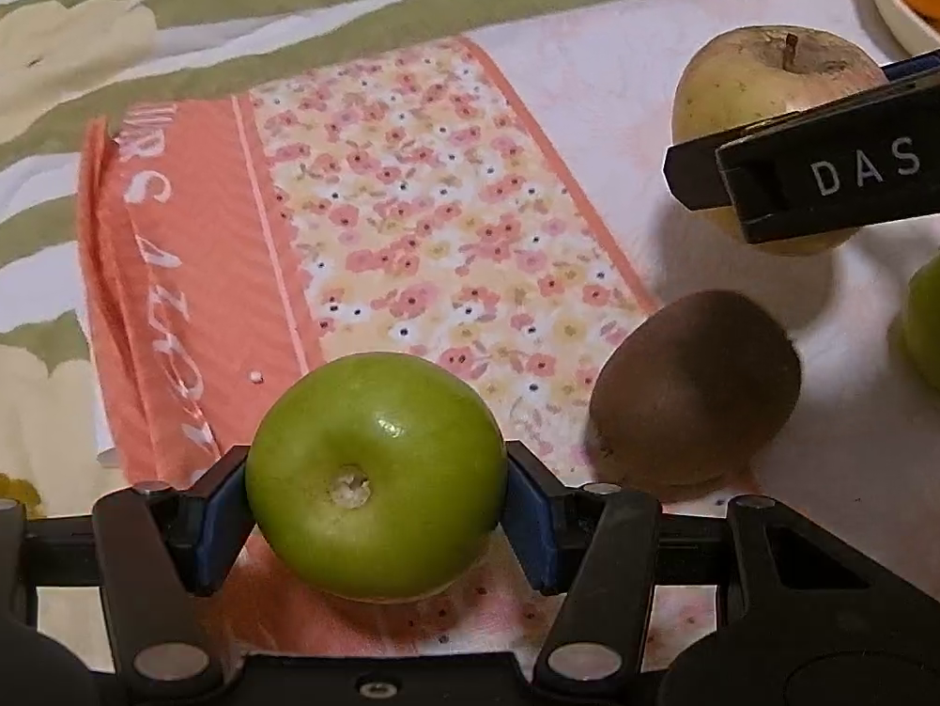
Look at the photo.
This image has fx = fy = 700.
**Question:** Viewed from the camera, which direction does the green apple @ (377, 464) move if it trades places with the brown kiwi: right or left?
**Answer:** right

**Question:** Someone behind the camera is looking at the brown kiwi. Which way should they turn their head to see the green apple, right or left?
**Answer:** left

